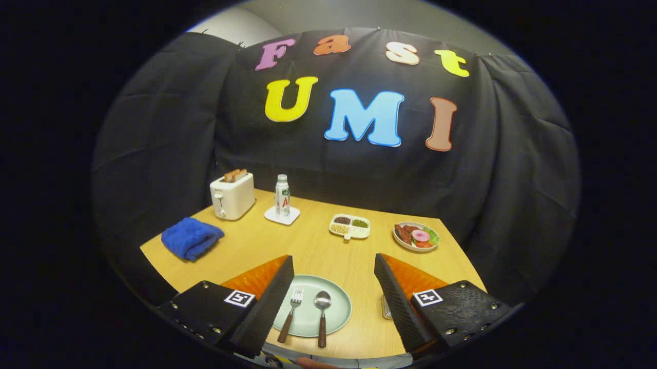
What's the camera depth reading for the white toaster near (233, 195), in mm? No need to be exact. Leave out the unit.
575

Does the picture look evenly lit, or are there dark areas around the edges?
The middle is well lit, but the edges fade to black around the round fisheye view.

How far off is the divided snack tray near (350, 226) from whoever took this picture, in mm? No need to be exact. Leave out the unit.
655

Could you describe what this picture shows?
A two-fingered gripper faces a wooden table set with a plate, fork, spoon, toaster, bottle, blue cloth and dishes of food, with colourful letters reading "Fast UMI" on a black curtain behind.

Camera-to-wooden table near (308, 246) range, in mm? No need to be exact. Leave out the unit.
534

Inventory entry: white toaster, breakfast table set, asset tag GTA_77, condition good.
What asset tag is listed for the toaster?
GTA_77

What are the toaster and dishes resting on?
A light wooden table

